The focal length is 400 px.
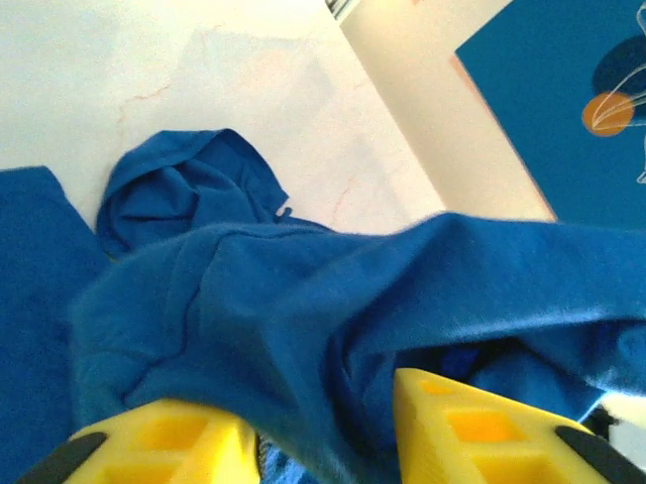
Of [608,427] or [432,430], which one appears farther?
[608,427]

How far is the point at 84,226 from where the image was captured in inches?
12.34

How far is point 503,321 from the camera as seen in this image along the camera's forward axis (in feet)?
0.278

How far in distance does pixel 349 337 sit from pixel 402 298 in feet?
0.048

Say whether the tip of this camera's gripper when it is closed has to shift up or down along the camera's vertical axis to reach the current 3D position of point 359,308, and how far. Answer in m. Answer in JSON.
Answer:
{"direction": "up", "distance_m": 0.021}

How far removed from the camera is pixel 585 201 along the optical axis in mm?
619

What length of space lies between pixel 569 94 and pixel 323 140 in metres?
0.384

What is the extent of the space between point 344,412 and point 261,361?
0.022 metres

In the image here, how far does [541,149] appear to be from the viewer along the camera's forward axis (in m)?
0.640

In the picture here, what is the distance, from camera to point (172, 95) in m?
0.432

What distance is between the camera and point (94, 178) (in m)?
0.342

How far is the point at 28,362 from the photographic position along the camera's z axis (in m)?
0.249

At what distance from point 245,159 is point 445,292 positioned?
1.294ft

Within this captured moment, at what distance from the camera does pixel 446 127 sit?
0.732 m

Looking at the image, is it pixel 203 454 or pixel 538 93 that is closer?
pixel 203 454

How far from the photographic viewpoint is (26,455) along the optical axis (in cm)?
22.4

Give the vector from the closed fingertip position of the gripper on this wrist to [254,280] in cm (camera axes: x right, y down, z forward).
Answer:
(-1.8, -2.6, 0.1)

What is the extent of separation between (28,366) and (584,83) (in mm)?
733

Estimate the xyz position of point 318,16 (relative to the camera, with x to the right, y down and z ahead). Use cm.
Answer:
(-0.9, -40.3, 70.5)

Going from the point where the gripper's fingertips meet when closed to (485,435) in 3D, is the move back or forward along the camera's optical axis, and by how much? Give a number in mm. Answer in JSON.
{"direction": "back", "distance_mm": 21}

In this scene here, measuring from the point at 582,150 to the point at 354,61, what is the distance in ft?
1.335

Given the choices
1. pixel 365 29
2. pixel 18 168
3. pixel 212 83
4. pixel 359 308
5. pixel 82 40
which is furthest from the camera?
pixel 365 29

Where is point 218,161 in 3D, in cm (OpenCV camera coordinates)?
(-11.1, -8.4, 41.9)

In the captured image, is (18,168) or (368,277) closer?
(368,277)

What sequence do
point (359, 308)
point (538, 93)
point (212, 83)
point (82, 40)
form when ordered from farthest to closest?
point (538, 93) > point (212, 83) > point (82, 40) > point (359, 308)

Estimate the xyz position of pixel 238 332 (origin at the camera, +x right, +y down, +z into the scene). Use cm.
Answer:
(-1.8, 1.9, 8.4)

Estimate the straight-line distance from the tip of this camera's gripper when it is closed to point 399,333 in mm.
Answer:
22
